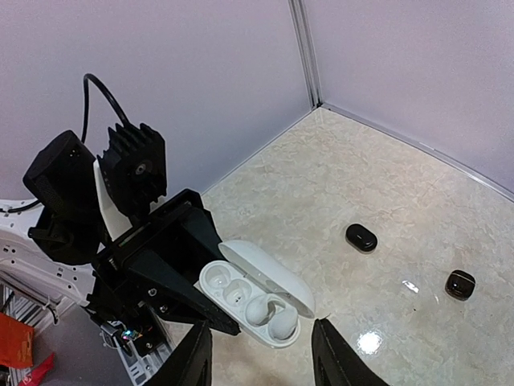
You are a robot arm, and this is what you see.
- If you start at the white earbud at (261, 313) and move toward the lid at (245, 255) in the picture, do you go down or up?
- Up.
- In this gripper-camera shot, is the white charging case at (250, 273) positioned within 3.5 centimeters of the fingertips, measured point to point?
- No.
